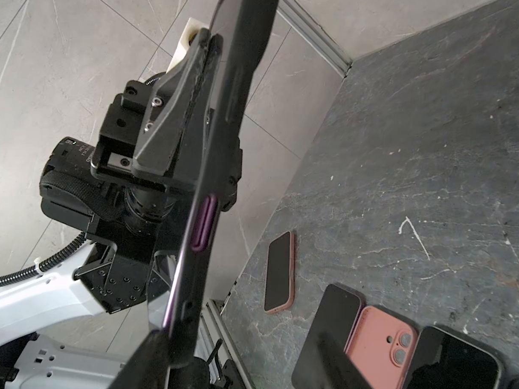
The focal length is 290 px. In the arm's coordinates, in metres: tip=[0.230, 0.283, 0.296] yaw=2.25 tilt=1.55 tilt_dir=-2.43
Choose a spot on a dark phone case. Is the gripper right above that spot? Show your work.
Dark phone case: at (341, 303)
Going straight down, the gripper lands at: (236, 342)
Gap right in the image ≈ -0.102 m, after correcting for the viewing angle (in raw pixels, the point is right of the landing spot)
Gap up in the image ≈ 0.214 m
Image right, in the arm's axes = (cos(yaw), sin(yaw)) = (cos(2.25), sin(2.25)) = (-0.628, 0.778)
Image up, in the arm's axes = (-sin(yaw), cos(yaw)) = (-0.778, -0.628)
Move = gap right × image right + gap up × image up = -0.102 × (-0.628, 0.778) + 0.214 × (-0.778, -0.628) = (-0.102, -0.214) m
New position = tip + move = (0.230, 0.283) + (-0.102, -0.214) = (0.128, 0.069) m
Length of the move = √((-0.102)² + (-0.214)²) = 0.237 m
Lined up (within 0.02 m)? 0.237 ≥ 0.02, so no
